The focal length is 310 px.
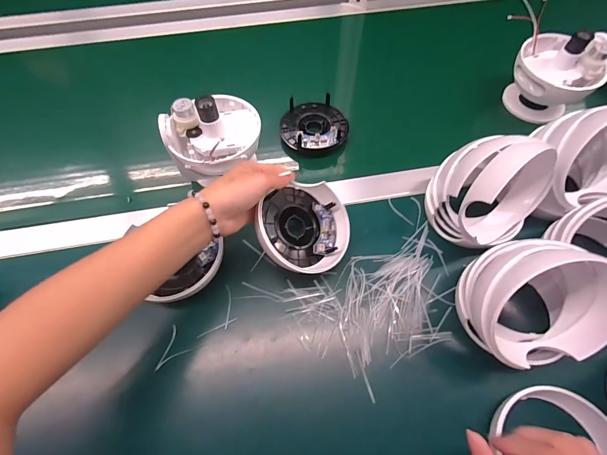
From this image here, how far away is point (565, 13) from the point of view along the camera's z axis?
1.11m

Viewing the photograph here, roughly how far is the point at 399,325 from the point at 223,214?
0.23 meters

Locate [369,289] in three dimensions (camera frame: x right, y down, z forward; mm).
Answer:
(78, 73, 369)

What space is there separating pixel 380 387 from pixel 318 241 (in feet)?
0.55

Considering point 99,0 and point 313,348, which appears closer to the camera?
point 313,348

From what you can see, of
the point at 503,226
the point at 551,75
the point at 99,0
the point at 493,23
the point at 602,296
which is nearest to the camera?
the point at 602,296

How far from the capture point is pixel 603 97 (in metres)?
0.55

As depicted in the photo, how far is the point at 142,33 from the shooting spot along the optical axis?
795 millimetres

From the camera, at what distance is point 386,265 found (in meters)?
0.38

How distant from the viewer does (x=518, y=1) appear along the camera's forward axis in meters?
0.46

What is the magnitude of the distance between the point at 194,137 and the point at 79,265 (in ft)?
0.72

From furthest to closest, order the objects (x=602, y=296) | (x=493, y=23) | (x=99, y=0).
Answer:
1. (x=99, y=0)
2. (x=493, y=23)
3. (x=602, y=296)

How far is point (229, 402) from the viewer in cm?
31.8

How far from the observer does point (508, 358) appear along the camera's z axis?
28.6 cm

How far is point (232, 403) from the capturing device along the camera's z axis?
0.32m

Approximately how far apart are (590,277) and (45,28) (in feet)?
3.62

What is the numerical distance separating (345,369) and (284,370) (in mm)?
64

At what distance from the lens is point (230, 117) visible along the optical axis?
419 mm

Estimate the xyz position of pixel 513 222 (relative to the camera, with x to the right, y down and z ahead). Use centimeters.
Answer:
(25.0, -0.5, 37.2)

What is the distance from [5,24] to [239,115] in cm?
69.9

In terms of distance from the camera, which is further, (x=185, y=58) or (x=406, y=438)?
(x=185, y=58)

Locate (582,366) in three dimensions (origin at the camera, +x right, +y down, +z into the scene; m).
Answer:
(0.292, 0.145, 0.328)

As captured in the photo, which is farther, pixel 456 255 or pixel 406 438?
pixel 456 255
